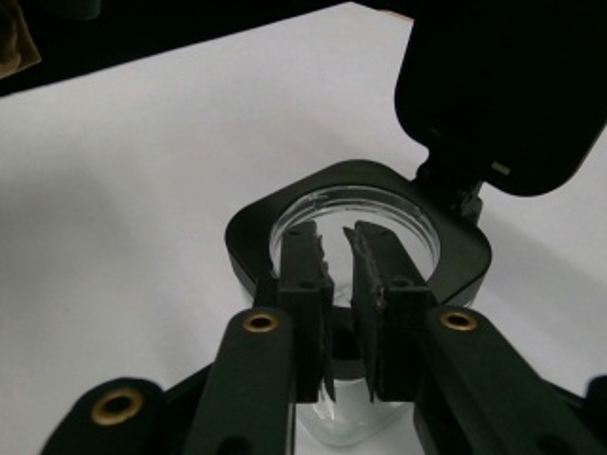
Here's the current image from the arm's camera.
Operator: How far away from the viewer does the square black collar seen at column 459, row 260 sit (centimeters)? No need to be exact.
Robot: 12 cm
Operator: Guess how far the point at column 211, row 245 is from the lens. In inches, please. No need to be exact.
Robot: 10 in
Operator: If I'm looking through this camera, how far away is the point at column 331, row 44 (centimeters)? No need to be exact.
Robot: 46 cm
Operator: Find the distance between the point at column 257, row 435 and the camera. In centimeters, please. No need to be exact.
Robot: 5 cm
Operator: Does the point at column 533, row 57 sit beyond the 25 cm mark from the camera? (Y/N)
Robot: N
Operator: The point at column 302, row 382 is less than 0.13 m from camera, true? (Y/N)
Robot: Y
